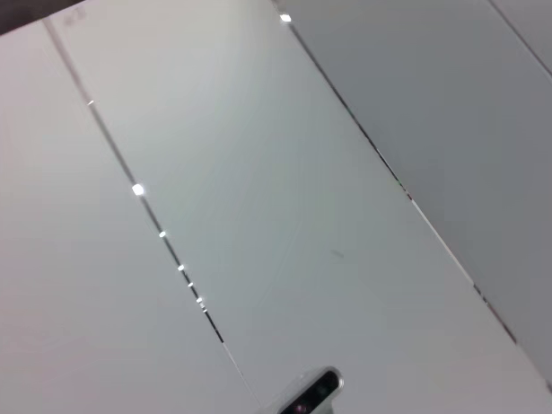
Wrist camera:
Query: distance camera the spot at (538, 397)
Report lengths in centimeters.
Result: Close to 86 centimeters.
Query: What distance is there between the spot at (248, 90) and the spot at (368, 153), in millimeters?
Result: Best guess: 247 millimeters.
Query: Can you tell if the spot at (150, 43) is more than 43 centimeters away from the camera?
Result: Yes.
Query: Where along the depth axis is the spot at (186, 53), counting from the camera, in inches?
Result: 40 inches.
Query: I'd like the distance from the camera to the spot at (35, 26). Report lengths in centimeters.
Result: Its depth is about 101 centimeters.
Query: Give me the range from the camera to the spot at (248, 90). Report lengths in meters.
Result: I'd say 0.99 meters.
